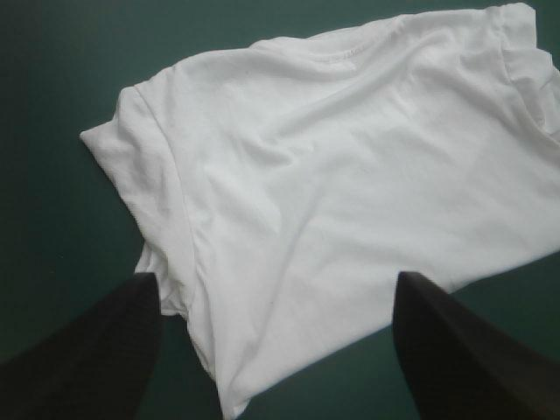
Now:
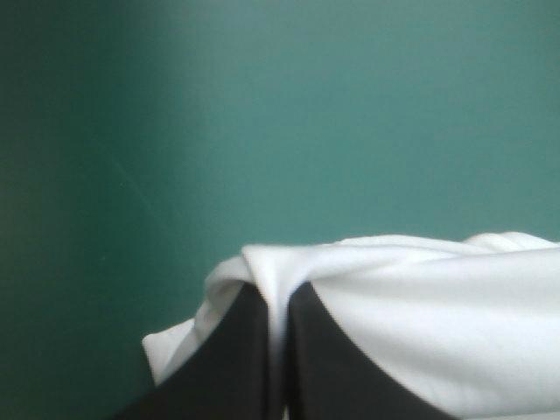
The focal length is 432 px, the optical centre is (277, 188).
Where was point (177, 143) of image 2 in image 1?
[57, 32]
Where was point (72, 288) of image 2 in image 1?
[26, 131]
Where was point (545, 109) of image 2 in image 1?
out of view
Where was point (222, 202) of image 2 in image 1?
[100, 63]
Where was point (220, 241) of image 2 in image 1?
[106, 86]
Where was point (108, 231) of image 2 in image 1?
[34, 95]
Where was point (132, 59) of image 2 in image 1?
out of view
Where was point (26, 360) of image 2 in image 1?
[17, 171]
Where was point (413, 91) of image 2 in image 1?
out of view
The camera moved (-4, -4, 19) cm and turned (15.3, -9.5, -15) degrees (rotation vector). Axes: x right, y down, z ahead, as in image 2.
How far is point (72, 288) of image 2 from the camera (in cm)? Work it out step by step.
Same point in image 1: (26, 131)
Lens distortion: small
With the camera's turn undone = (26, 131) rotated by (-15.3, 9.5, 15) degrees = (123, 197)
Disparity in y = 197 - 288 = -91 px
Pixels from centre = 197 - 188 = 9 px
Depth = (focal length * move down - pixels from centre * move ahead) / disparity = (432 * (-4) - 9 * 19) / (-91) = (-1728 - 171) / (-91) = -1899 / (-91) = 20.9 cm
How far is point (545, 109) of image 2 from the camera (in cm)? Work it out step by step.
Same point in image 1: out of view, so can't triangulate
Depth ≈ 31.4 cm
